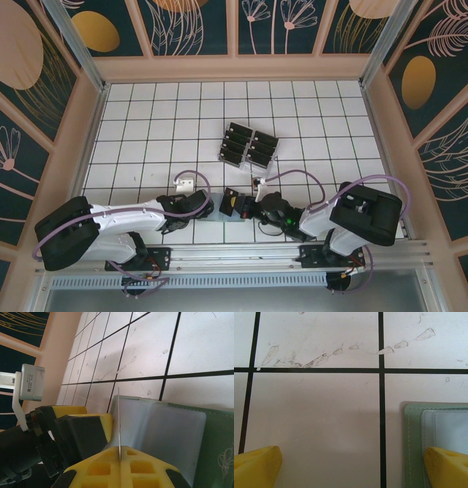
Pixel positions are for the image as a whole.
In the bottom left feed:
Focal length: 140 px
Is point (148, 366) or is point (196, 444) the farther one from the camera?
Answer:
point (148, 366)
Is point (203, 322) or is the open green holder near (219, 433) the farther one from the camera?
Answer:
point (203, 322)
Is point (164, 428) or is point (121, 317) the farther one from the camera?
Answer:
point (121, 317)
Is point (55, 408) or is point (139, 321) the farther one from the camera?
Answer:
point (55, 408)
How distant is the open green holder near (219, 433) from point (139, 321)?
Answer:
19.1 centimetres
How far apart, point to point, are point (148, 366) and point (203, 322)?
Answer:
6.9 centimetres
